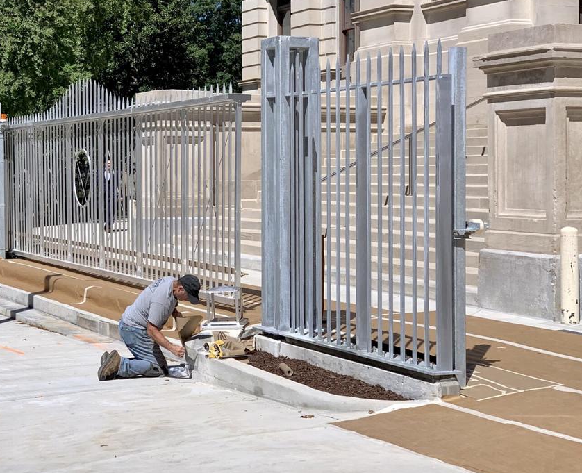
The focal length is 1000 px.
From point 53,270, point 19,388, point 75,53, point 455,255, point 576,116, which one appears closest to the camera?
point 455,255

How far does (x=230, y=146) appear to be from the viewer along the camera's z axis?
11479 millimetres

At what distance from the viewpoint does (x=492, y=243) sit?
12076mm

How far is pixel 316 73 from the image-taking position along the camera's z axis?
9444 mm

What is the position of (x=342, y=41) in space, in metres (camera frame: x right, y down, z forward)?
(1.51, -5.70, 29.10)

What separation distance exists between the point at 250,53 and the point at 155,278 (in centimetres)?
2132

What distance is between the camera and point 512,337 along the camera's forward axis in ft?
33.5

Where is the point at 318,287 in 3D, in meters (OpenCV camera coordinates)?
(0.26, 0.49, 9.46)

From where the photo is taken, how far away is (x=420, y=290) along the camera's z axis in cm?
1286

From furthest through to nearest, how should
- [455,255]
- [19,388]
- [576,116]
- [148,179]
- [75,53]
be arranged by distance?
[75,53]
[148,179]
[576,116]
[19,388]
[455,255]

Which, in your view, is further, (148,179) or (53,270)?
(53,270)

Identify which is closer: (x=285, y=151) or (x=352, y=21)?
(x=285, y=151)

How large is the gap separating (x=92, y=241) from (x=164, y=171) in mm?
2878

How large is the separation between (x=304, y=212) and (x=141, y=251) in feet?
16.0

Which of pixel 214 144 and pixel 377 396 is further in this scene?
pixel 214 144

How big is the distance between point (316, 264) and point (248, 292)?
13.7 feet

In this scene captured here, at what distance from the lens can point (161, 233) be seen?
1331 cm

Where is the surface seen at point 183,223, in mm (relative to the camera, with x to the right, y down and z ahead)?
(-1366, -167, 12605)

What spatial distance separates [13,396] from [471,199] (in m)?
7.64

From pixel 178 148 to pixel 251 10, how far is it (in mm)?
21681

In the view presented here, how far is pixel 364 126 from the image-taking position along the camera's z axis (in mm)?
8514

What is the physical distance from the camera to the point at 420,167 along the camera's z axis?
15.6 metres

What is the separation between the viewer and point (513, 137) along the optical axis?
1175 centimetres
